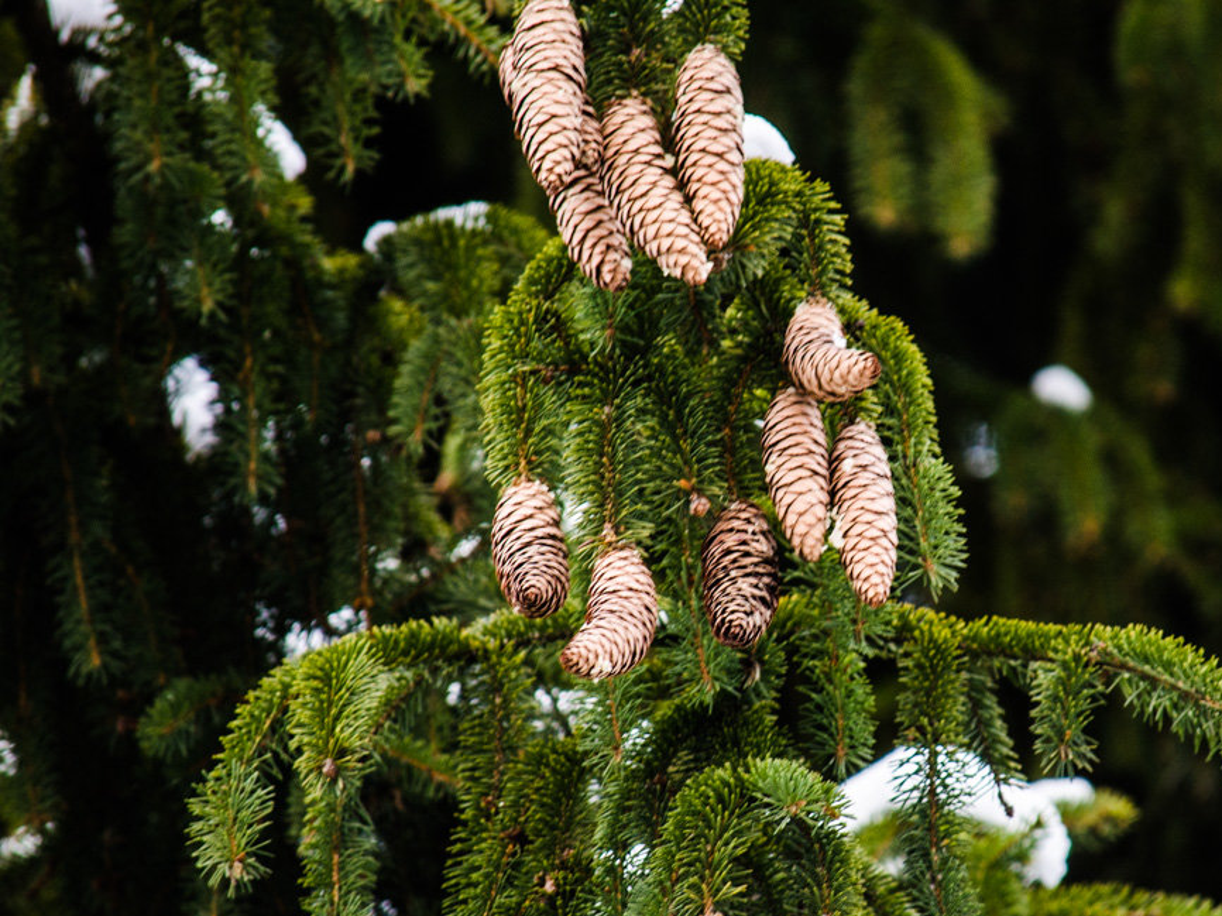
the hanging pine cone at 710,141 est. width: 0.034 m
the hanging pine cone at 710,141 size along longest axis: 0.105 m
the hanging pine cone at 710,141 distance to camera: 1.014 m
